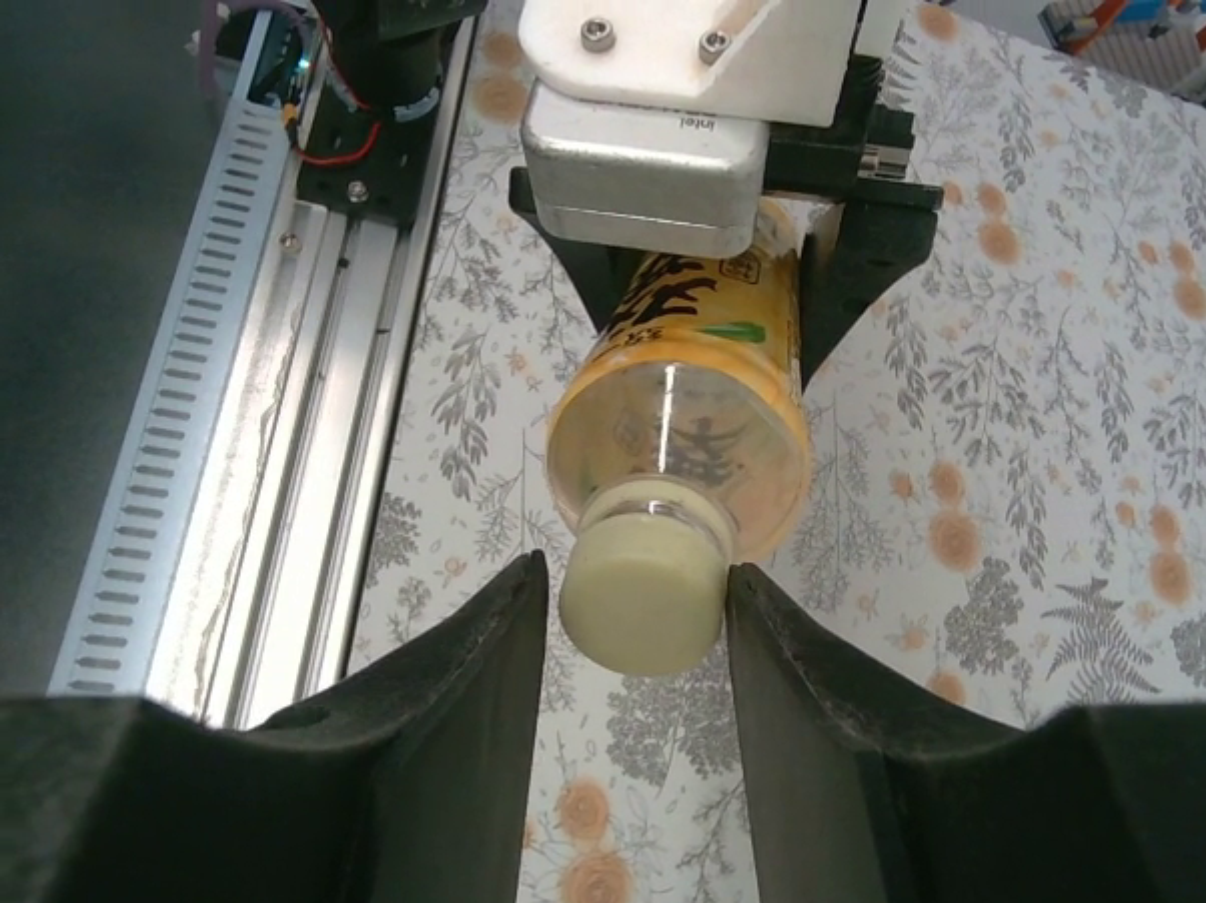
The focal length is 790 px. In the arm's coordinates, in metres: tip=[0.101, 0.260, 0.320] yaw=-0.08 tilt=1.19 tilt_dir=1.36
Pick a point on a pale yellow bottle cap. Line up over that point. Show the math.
Pale yellow bottle cap: at (642, 587)
Spot straight below the gripper: (635, 578)
Offset right in the image ≈ -0.003 m
Offset up in the image ≈ -0.004 m
Image right, in the arm's axes = (cos(yaw), sin(yaw)) = (cos(-0.08), sin(-0.08)) = (0.997, -0.080)
Image up, in the arm's axes = (-sin(yaw), cos(yaw)) = (0.080, 0.997)
Move = offset right × image right + offset up × image up = -0.003 × (0.997, -0.080) + (-0.004) × (0.080, 0.997) = (-0.003, -0.004) m
Target = tip + move = (0.101, 0.260) + (-0.003, -0.004) = (0.098, 0.256) m
Distance to move = √((-0.003)² + (-0.004)²) = 0.005 m
Lined up before moving (within 0.02 m)? 0.005 < 0.02, so yes
